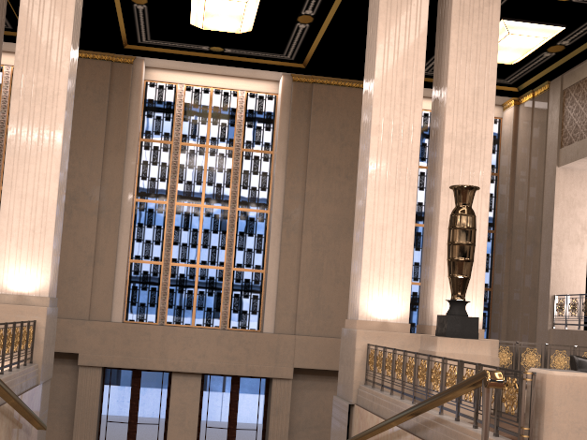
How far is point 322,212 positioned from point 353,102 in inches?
100

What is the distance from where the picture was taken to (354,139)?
1824 cm

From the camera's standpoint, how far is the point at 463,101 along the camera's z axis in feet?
38.0

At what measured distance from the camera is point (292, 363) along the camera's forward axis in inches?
677

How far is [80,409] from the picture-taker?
16.6m

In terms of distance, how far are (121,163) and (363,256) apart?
804 centimetres

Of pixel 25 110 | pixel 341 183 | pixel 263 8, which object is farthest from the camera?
pixel 341 183

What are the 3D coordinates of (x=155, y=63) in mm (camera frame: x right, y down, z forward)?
(-2995, -3400, 18097)

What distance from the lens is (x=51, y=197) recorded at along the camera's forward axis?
34.9 ft

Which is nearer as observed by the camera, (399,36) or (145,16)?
(399,36)

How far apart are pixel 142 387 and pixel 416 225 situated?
7082mm

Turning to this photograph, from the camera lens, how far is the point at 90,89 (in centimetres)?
1754

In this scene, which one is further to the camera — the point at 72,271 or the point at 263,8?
the point at 72,271

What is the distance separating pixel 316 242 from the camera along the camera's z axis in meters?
17.9

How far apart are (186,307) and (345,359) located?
292 inches

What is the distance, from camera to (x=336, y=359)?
56.8 ft

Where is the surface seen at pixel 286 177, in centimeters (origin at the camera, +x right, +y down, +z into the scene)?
(-16, -92, 1798)

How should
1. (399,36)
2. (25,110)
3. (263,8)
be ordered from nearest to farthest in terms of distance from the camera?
(25,110), (399,36), (263,8)

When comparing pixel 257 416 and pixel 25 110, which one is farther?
pixel 257 416

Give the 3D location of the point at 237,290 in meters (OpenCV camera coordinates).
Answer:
(-1.24, 1.57, 18.17)

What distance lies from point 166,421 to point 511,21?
10430 mm

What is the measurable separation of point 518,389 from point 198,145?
1326cm

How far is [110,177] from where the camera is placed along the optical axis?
57.2 feet
